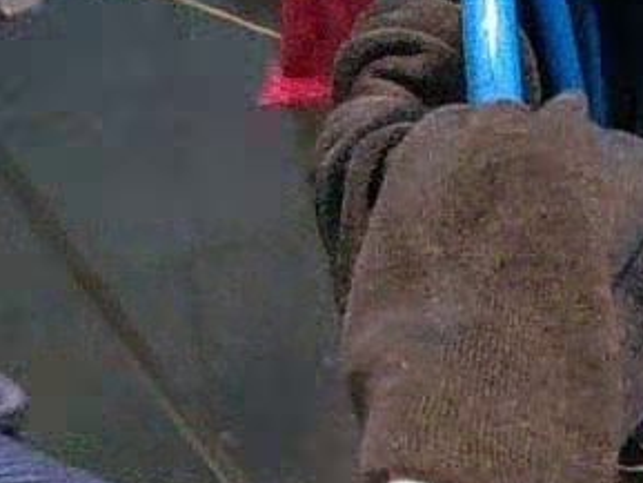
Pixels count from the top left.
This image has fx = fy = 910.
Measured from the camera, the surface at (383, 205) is 98 millimetres away.
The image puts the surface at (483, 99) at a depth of 109 millimetres.
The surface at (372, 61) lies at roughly 164 millimetres from the camera.
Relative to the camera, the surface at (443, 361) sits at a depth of 81 millimetres.
